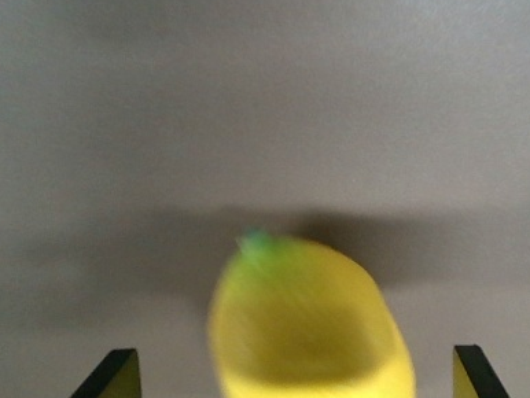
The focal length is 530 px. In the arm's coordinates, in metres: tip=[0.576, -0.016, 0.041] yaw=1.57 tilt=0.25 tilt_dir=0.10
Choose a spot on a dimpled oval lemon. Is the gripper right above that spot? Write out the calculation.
Dimpled oval lemon: at (312, 363)
Where the gripper would land: (297, 353)
Gap right in the picture ~ 0.004 m
Gap up in the picture ~ 0.006 m
Picture right, in the arm's axes = (cos(yaw), sin(yaw)) = (cos(1.57), sin(1.57)) = (0.001, 1.000)
Picture up, in the arm's axes = (-sin(yaw), cos(yaw)) = (-1.000, 0.001)
Move = gap right * picture right + gap up * picture up = 0.004 * (0.001, 1.000) + 0.006 * (-1.000, 0.001) = (-0.006, 0.004) m
Goal = tip + move = (0.576, -0.016) + (-0.006, 0.004) = (0.570, -0.012) m
Length of the move = sqrt((-0.006)**2 + 0.004**2) = 0.007 m
Lined up (within 0.02 m)? 0.007 < 0.02, so yes
